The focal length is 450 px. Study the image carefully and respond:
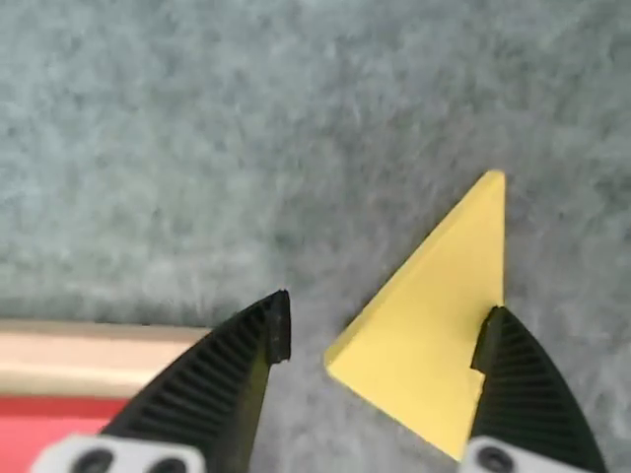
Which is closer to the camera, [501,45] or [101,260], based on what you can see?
[501,45]

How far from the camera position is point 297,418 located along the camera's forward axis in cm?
14.6

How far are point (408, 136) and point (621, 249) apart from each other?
0.214 ft

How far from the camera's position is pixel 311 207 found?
12.6 centimetres

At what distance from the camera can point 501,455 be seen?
0.07m

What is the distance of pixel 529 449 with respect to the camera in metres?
0.08

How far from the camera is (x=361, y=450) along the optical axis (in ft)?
0.48

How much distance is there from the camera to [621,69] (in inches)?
4.28

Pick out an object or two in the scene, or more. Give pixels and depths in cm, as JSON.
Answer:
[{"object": "yellow triangle", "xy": [433, 325], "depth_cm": 12.5}]

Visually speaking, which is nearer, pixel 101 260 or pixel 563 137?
pixel 563 137

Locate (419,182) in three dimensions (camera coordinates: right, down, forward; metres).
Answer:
(0.030, -0.013, 0.121)

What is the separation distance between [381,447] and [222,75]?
0.12 meters

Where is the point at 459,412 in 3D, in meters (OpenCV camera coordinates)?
(0.044, 0.053, 0.132)

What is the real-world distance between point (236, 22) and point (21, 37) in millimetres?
60

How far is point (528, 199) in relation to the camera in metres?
0.12

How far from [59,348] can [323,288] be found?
3.16 inches

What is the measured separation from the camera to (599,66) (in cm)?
10.9
